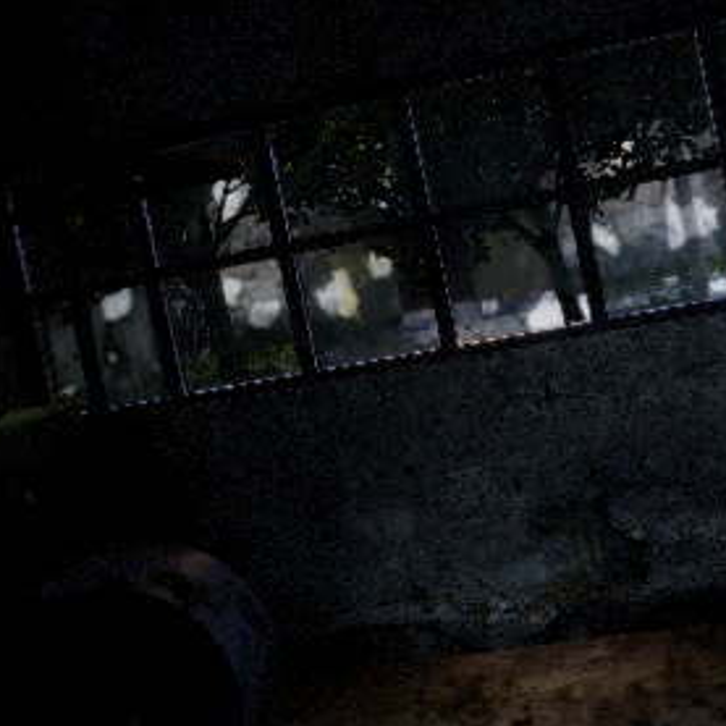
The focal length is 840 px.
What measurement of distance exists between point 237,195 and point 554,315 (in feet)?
42.7

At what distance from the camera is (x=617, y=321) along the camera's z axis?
6955mm

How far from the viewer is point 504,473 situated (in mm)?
7455

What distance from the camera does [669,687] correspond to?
6639 mm

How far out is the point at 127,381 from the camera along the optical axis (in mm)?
26756

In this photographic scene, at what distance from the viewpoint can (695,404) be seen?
272 inches

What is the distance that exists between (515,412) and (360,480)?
1.53 meters

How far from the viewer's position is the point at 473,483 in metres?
7.55

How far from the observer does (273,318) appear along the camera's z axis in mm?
32064

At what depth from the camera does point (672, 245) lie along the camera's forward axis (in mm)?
27803

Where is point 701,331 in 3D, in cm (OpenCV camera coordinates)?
(284, -28, 676)

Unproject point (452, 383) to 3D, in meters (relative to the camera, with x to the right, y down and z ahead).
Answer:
(0.82, 0.14, 7.40)

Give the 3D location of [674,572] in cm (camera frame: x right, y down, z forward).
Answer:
(270, 174, 727)

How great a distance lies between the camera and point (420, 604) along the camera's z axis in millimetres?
7912
